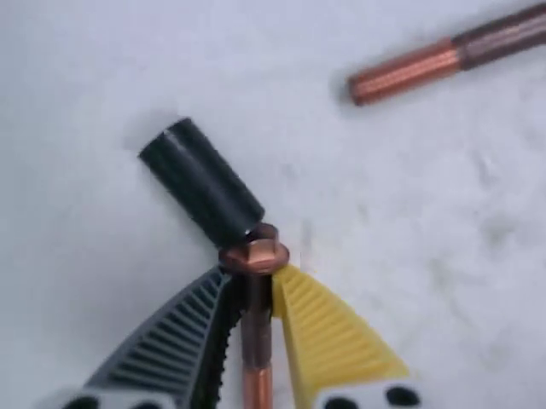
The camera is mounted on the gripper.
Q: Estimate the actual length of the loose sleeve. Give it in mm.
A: 38
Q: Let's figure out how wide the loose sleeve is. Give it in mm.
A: 19
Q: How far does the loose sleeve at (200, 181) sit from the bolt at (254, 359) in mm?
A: 59
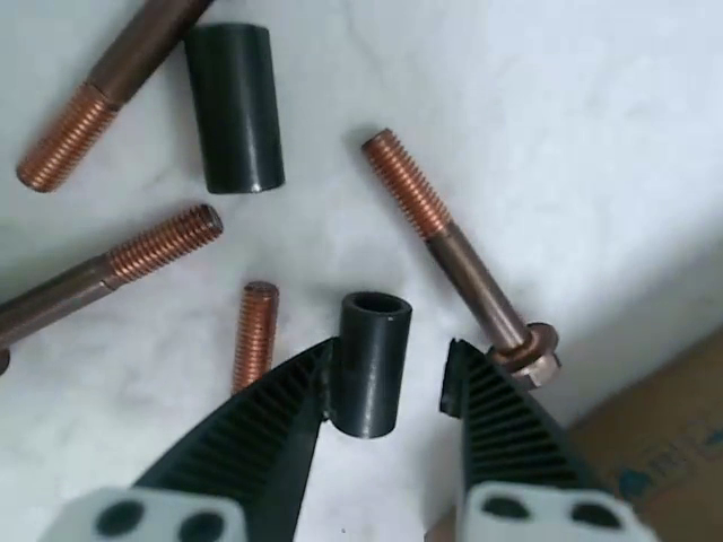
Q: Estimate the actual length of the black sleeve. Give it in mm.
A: 37
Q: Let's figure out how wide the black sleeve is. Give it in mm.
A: 17
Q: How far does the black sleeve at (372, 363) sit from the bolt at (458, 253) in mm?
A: 33
